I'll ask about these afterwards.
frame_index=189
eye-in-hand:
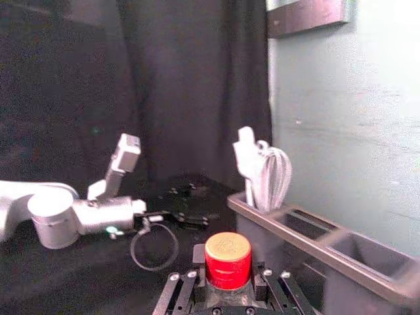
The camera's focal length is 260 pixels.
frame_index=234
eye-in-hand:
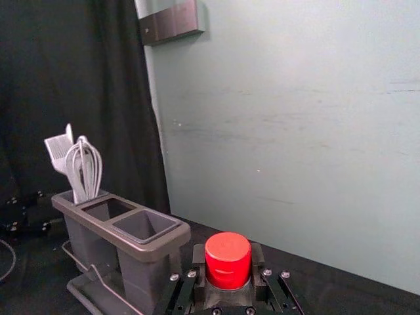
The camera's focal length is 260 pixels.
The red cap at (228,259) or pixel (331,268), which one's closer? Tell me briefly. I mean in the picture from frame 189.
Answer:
The closer one is the red cap at (228,259).
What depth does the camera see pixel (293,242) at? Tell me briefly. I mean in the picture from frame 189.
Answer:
About 28.8cm from the camera.
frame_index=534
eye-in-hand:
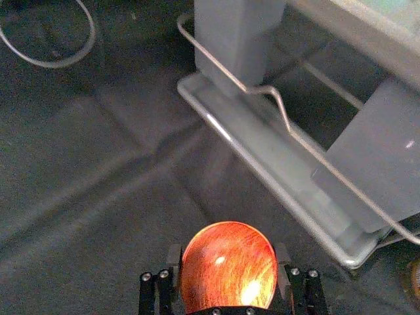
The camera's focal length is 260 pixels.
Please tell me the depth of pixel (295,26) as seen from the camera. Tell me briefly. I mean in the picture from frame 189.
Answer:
It's roughly 80.3cm from the lens.
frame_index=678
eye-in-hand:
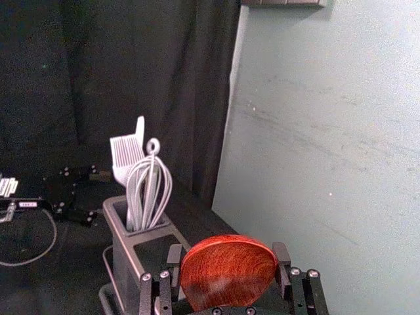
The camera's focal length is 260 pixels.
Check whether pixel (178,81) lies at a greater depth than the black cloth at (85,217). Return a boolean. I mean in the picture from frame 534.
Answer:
true
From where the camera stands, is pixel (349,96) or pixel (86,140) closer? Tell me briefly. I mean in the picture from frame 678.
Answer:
Pixel (349,96), by the look of it.
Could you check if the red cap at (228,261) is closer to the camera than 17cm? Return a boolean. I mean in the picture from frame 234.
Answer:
true
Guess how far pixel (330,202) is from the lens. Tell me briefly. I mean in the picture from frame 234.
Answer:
Depth: 70.1cm.
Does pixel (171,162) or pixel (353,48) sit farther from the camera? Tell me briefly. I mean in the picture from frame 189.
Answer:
Farther: pixel (171,162)
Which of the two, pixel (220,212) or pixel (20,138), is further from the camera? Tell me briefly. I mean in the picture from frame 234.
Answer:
Pixel (220,212) lies farther out.
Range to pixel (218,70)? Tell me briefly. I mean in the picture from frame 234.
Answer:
I'd estimate 80.8cm.
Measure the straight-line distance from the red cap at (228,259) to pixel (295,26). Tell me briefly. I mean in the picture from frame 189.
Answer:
approx 85.6cm
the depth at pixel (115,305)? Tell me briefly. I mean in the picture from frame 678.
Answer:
Approximately 35.4cm.
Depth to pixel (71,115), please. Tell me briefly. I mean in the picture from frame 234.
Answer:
Its depth is about 86.7cm.
